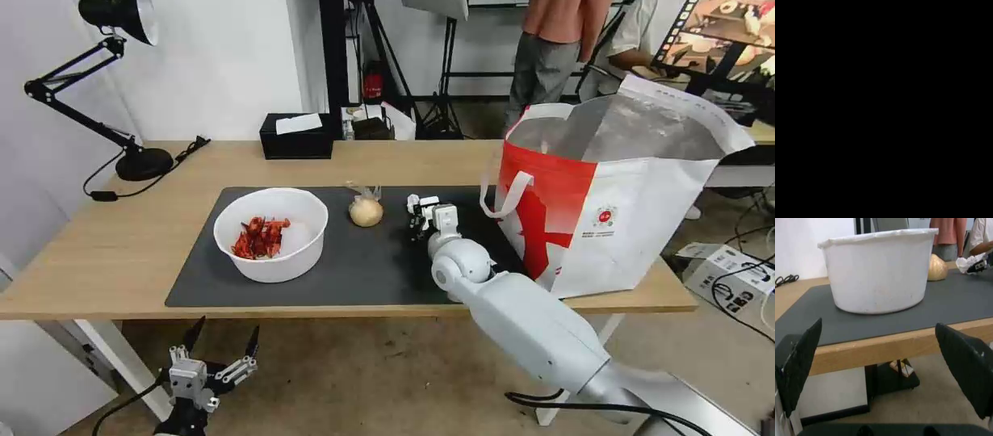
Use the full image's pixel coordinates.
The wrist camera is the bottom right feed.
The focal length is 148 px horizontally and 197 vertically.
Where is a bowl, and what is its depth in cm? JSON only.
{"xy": [878, 269], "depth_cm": 21.4}
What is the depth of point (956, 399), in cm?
108.6
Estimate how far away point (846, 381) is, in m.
1.001
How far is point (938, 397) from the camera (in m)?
1.115
